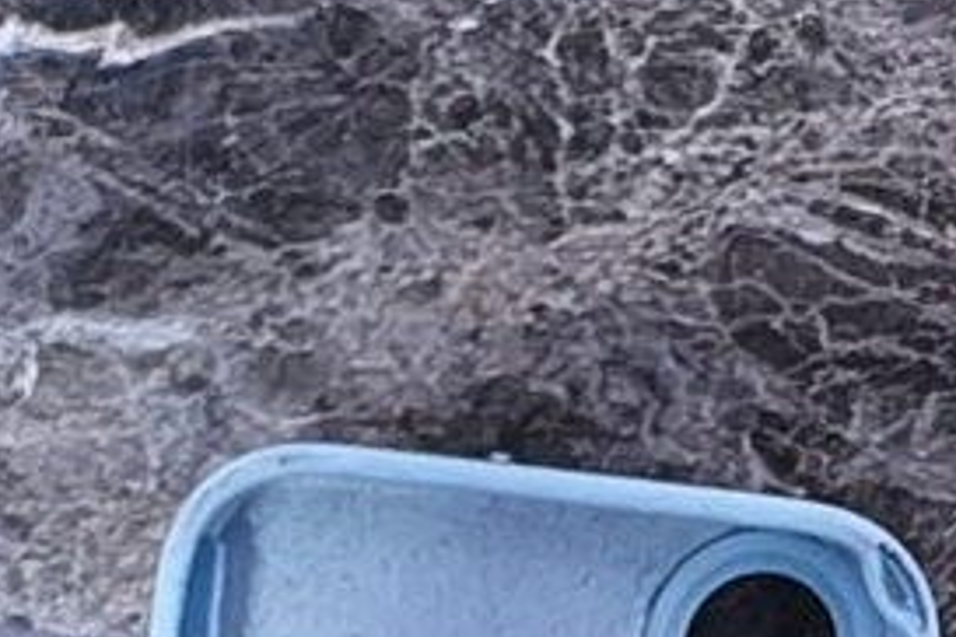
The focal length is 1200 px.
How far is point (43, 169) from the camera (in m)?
0.125
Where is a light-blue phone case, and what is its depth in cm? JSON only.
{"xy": [502, 568], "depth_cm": 11.9}
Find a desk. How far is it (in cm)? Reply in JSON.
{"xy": [12, 33], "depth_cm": 12.5}
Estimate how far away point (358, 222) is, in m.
0.122
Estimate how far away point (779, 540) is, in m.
0.115
